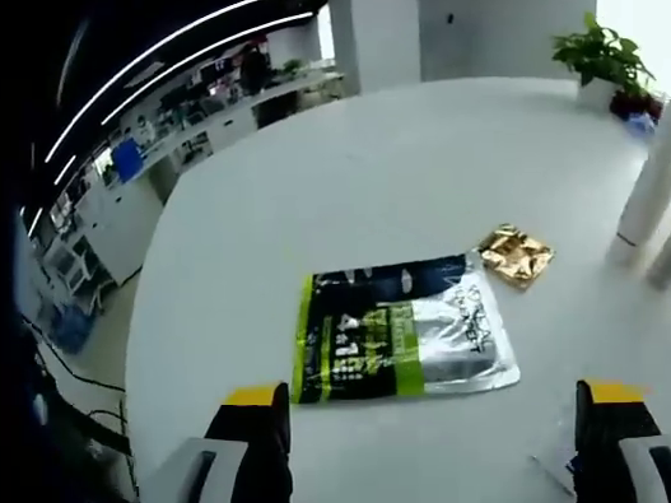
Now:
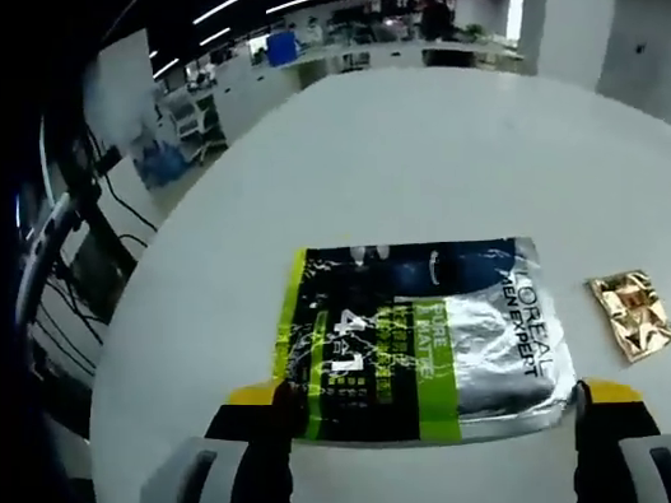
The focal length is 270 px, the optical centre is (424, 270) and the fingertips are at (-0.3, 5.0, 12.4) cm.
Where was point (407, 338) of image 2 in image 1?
[386, 331]
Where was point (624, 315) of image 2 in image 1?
[504, 261]
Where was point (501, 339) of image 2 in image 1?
[451, 327]
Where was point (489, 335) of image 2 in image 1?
[443, 325]
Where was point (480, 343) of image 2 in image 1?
[437, 331]
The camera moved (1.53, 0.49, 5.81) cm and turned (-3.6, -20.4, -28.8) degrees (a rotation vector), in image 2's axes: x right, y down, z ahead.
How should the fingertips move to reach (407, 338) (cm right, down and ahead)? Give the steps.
Same point in image 1: (386, 331)
Lens distortion: too large to triangulate
Depth ≈ 13.2 cm
Right of the camera = (x − centre x) × depth / focal length = (407 − 424) × 13.2 / 270 = -0.8 cm
Down from the camera = (y − centre y) × depth / focal length = (338 − 270) × 13.2 / 270 = 3.3 cm
From the fingertips = (right, down, depth) − fingertips = (-0.8, 3.3, 13.2) − (-0.3, 5.0, 12.4) = (-0.5, -1.7, 0.8) cm
Between the fingers? maybe
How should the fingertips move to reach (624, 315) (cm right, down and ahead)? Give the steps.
Same point in image 1: (504, 261)
Lens distortion: too large to triangulate
Depth ≈ 13.6 cm
Right of the camera ≈ 12.8 cm
Down from the camera ≈ 2.9 cm
From the fingertips = (right, down, depth) − fingertips = (12.8, 2.9, 13.6) − (-0.3, 5.0, 12.4) = (13.1, -2.1, 1.2) cm
Between the fingers? no
